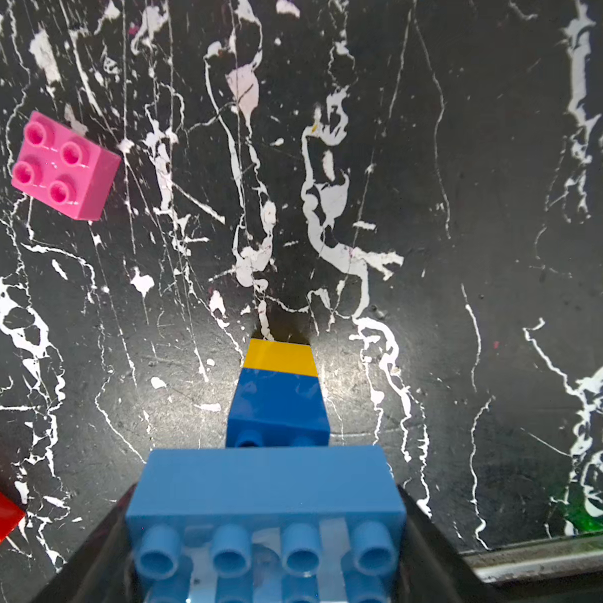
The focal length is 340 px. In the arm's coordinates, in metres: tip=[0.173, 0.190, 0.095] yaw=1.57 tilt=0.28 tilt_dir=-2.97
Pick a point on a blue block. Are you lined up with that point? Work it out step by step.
Blue block: pixel (282, 396)
Spot straight below the gripper: (274, 498)
Gap right in the image ≈ 0.001 m
Gap up in the image ≈ 0.013 m
Image right, in the arm's axes = (cos(yaw), sin(yaw)) = (cos(1.57), sin(1.57)) = (0.001, 1.000)
Image up, in the arm's axes = (-sin(yaw), cos(yaw)) = (-1.000, 0.001)
Move = gap right · image right + gap up · image up = 0.001 · (0.001, 1.000) + 0.013 · (-1.000, 0.001) = (-0.013, 0.001) m
Target = tip + move = (0.173, 0.190) + (-0.013, 0.001) = (0.160, 0.191) m
Distance to move = √((-0.013)² + 0.001²) = 0.013 m
Lined up (within 0.02 m)? 0.013 < 0.02, so yes
